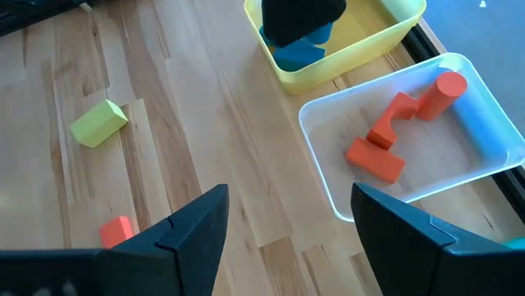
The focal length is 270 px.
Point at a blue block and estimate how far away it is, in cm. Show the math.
Location: (298, 54)
Opposite edges: (277, 63), (315, 47)
Size in the image = √((315 − 277)² + (63 − 47)²) = 41 px
True size ≈ 5.5 cm
Depth = focal length × true size / size in the image = 270 × 5.5 / 41 = 36.2 cm
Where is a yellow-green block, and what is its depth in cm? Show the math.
Location: (104, 119)
Opposite edges: (77, 140), (119, 108)
Size in the image = √((119 − 77)² + (140 − 108)²) = 53 px
True size ≈ 6.6 cm
Depth = focal length × true size / size in the image = 270 × 6.6 / 53 = 33.6 cm
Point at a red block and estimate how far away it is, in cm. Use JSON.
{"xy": [116, 230], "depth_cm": 31.3}
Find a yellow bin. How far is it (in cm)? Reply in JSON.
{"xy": [376, 21], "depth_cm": 37.3}
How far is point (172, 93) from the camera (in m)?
0.377
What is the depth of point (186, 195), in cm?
33.2
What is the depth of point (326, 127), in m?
0.339
